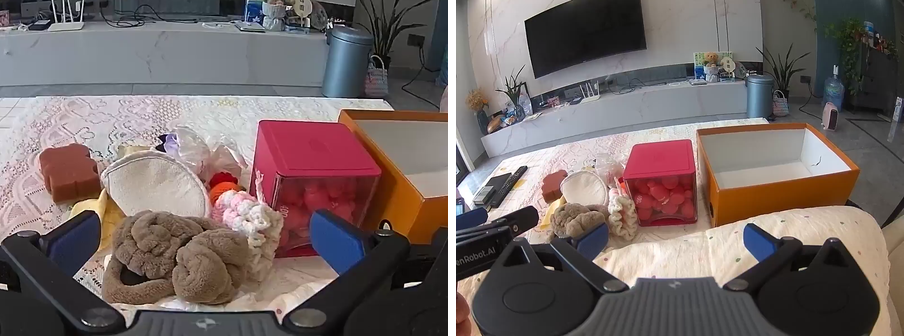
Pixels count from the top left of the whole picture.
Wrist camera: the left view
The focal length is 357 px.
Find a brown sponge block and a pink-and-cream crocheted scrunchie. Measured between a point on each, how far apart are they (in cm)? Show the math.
Brown sponge block: at (70, 170), depth: about 44.4 cm
Pink-and-cream crocheted scrunchie: at (248, 216), depth: about 34.3 cm
Difference across the image: about 22.1 cm
Depth difference = 44.4 - 34.3 = 10.1 cm
Distance = sqrt(difference across the image^2 + depth difference^2) = sqrt(22.1^2 + 10.1^2) = 24.3 cm
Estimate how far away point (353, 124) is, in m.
0.44
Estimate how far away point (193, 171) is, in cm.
43.5
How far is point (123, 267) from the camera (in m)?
0.31
